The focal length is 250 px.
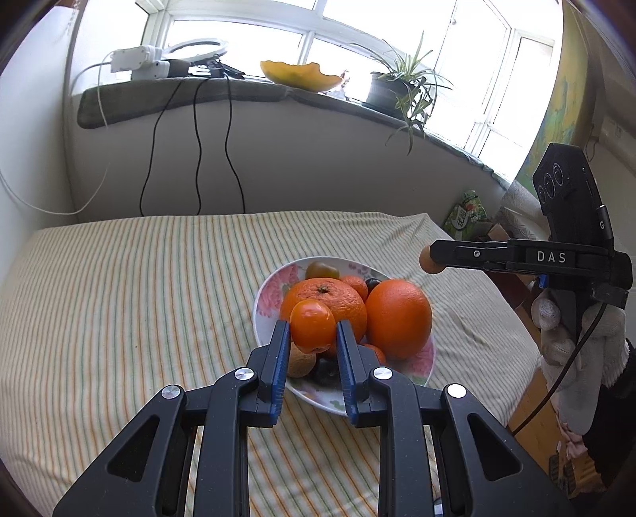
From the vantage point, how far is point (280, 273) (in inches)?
9.42

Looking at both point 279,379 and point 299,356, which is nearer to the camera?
point 279,379

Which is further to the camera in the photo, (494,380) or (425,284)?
(425,284)

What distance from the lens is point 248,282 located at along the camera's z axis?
0.851 ft

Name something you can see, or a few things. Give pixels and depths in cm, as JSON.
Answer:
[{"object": "small brown fruit", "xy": [300, 360], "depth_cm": 15.6}, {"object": "small orange kumquat", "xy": [313, 326], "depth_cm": 11.3}, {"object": "floral plate", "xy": [265, 302], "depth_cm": 21.0}, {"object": "green packet", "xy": [467, 213], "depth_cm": 75.9}, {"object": "striped cloth", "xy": [139, 286], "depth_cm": 20.9}, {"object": "green-brown fruit", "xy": [322, 271], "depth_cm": 23.7}]

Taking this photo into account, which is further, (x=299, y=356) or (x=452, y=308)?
(x=452, y=308)

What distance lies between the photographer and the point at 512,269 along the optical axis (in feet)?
0.363

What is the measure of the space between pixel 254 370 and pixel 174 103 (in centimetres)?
44.8

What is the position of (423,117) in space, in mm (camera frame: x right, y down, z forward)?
(228, -302, 402)

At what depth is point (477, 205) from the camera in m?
0.742

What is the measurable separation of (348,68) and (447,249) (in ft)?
4.339

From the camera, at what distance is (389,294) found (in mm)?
202

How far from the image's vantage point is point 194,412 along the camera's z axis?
0.199ft

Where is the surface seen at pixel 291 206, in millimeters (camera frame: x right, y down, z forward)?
(-50, -137, 571)

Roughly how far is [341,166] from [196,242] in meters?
0.391

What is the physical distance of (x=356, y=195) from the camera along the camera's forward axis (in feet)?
2.027

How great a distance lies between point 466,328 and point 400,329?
17.9 centimetres

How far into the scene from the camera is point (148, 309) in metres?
0.196
